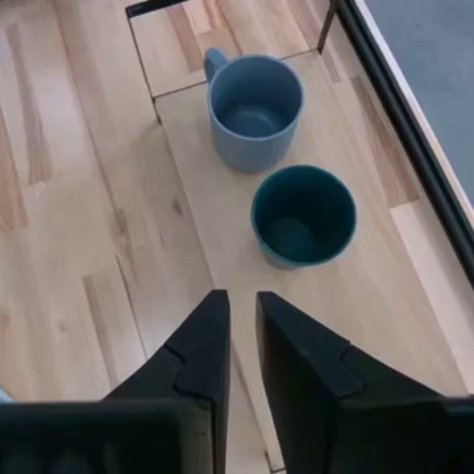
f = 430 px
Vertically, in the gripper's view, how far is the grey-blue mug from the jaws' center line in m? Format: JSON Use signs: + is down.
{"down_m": -0.039}
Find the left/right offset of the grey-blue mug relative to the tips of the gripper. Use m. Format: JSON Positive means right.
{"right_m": 0.034}
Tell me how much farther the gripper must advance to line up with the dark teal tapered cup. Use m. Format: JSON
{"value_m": 0.302}
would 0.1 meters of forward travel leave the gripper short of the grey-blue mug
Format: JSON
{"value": true}
